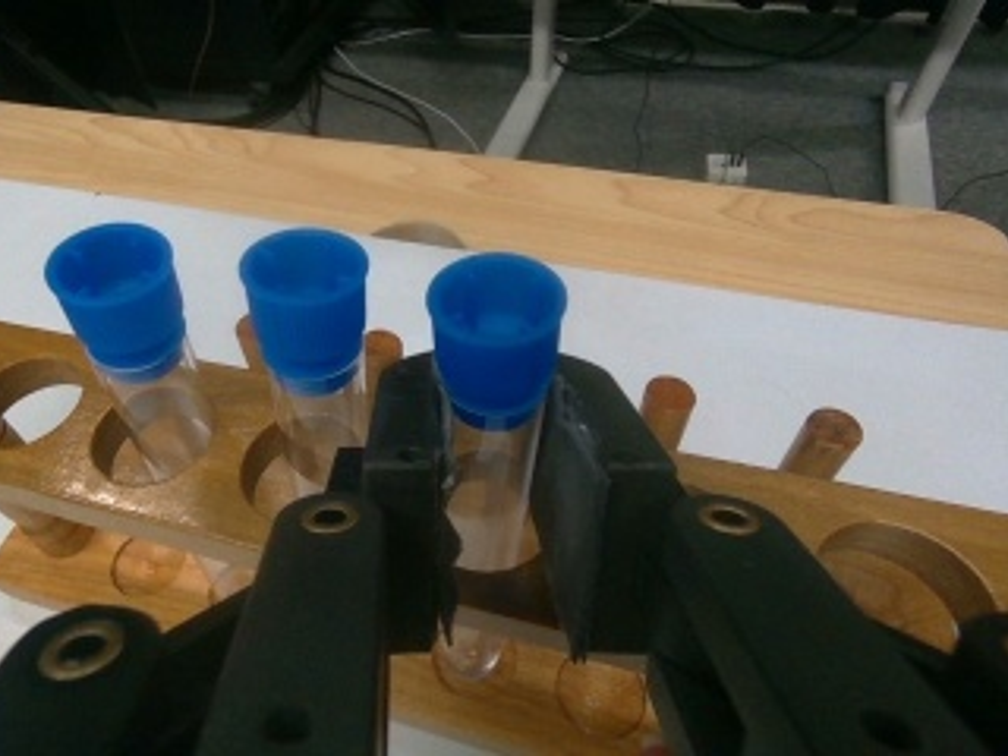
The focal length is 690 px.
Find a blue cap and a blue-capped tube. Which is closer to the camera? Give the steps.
Blue cap: pixel (499, 291), depth ≈ 7.3 cm
Blue-capped tube: pixel (114, 285), depth ≈ 9.4 cm
Compare the depths: 7.3 < 9.4
Closer: blue cap
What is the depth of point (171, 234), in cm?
30.1
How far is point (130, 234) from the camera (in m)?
0.096
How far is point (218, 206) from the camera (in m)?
0.349
